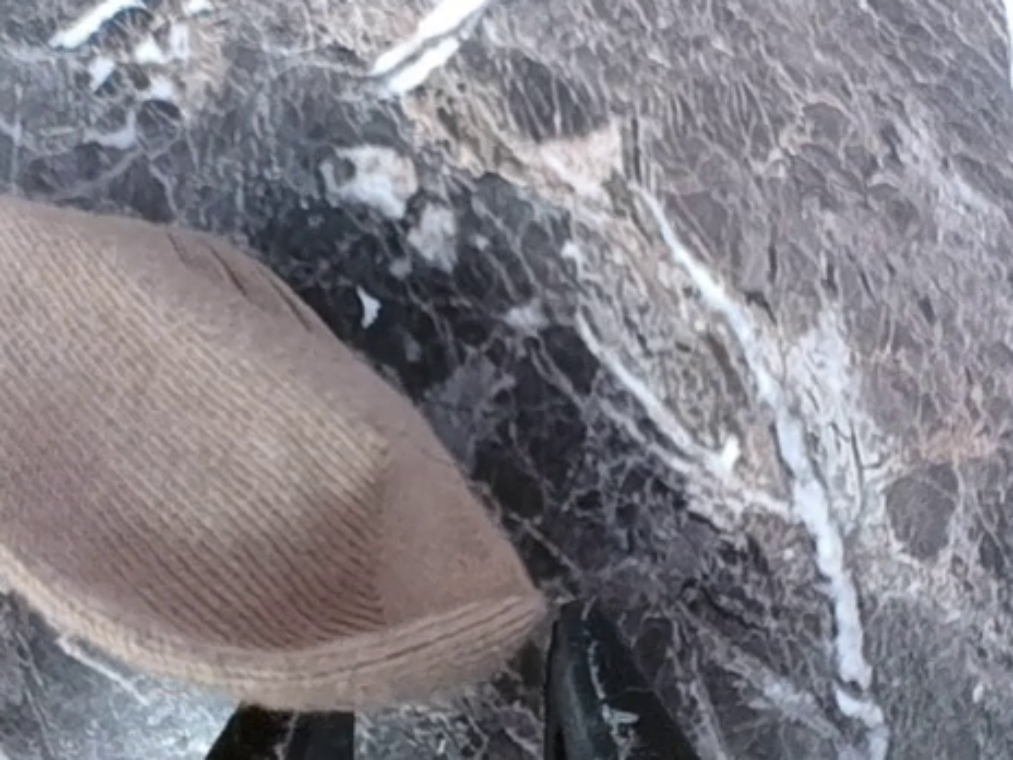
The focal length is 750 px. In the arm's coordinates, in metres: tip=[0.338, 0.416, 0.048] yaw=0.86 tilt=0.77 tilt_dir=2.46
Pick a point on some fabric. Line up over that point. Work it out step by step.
Fabric: at (88, 407)
Spot straight below the gripper: (453, 644)
Offset right in the picture ≈ -0.042 m
Offset up in the picture ≈ 0.026 m
Picture right, in the arm's axes = (cos(yaw), sin(yaw)) = (cos(0.86), sin(0.86)) = (0.652, 0.758)
Picture up, in the arm's axes = (-sin(yaw), cos(yaw)) = (-0.758, 0.652)
Move = offset right · picture right + offset up · picture up = -0.042 · (0.652, 0.758) + 0.026 · (-0.758, 0.652) = (-0.047, -0.015) m
Target = tip + move = (0.338, 0.416) + (-0.047, -0.015) = (0.291, 0.401) m
Length of the move = √((-0.047)² + (-0.015)²) = 0.049 m
Lined up already (within 0.02 m)? 0.049 ≥ 0.02, so no
